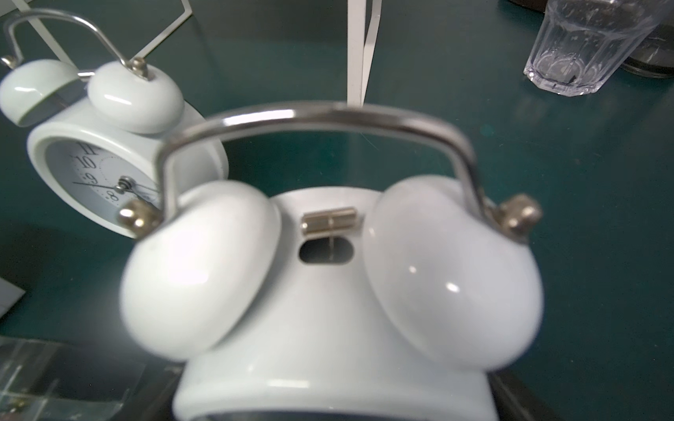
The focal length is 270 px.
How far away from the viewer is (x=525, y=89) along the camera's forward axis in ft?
0.895

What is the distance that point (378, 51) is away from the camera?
0.319 metres

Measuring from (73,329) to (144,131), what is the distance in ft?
0.403

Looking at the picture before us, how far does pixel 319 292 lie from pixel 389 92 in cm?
25.4

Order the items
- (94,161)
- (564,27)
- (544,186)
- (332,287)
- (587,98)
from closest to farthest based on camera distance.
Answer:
(332,287) → (94,161) → (544,186) → (564,27) → (587,98)

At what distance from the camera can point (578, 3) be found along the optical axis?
21.8 centimetres

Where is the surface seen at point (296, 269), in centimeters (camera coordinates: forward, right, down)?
(6.6, -1.0, 1.3)

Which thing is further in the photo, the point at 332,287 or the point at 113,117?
the point at 113,117

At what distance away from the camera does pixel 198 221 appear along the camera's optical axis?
61 mm

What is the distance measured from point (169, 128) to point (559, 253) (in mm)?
237

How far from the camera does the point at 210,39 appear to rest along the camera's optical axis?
0.345 meters

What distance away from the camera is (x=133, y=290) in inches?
2.30

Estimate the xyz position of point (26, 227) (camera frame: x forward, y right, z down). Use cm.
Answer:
(18.6, -23.0, 1.2)

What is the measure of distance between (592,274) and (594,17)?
0.194 m

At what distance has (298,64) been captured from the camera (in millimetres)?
306

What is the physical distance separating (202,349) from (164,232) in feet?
0.085

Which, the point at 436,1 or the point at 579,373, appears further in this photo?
the point at 436,1

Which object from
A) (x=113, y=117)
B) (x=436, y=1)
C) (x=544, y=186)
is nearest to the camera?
(x=113, y=117)

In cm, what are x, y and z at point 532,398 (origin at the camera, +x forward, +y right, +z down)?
(6.8, 4.7, 4.2)

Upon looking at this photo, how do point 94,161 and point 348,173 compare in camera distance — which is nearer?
point 94,161

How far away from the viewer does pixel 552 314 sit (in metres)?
0.156

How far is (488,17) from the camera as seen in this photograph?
1.184 feet
